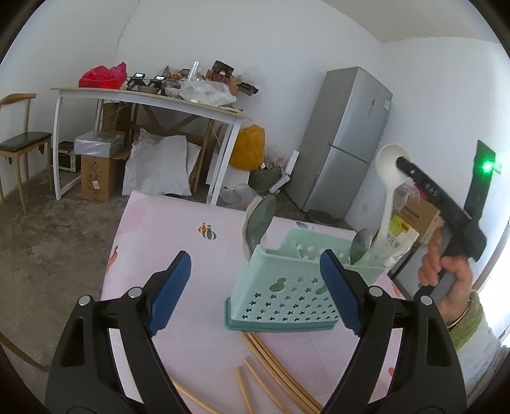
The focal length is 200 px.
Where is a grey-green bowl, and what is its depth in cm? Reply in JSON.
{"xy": [260, 223], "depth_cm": 19.7}
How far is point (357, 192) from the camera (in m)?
1.974
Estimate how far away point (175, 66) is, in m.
1.546
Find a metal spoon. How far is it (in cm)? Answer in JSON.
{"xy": [360, 245], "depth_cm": 23.2}
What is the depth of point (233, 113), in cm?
76.5
